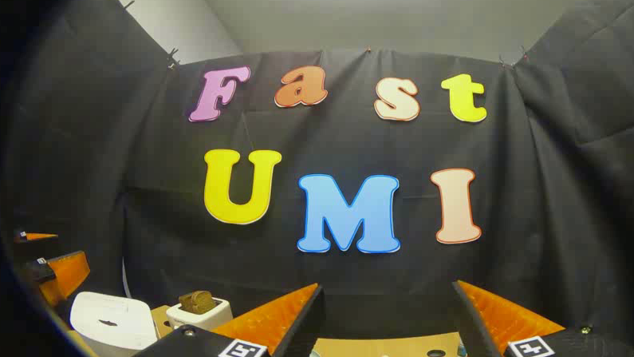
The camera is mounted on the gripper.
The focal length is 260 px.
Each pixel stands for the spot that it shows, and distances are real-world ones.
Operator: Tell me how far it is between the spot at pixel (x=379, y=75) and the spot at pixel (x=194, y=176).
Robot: 0.916 m
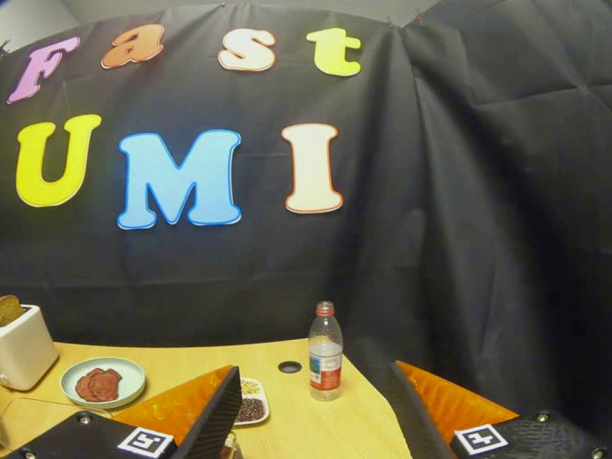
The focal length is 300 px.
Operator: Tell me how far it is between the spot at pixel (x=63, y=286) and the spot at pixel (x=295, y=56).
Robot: 1.077 m
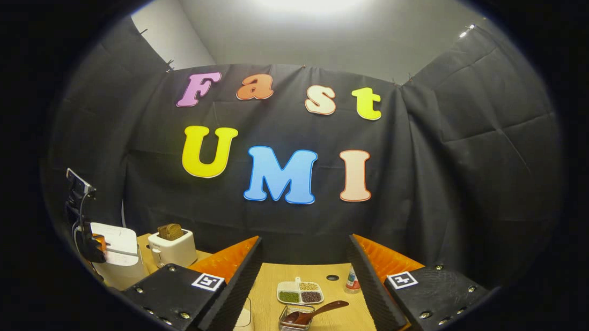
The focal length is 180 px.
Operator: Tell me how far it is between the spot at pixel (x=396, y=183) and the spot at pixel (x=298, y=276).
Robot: 0.702 m
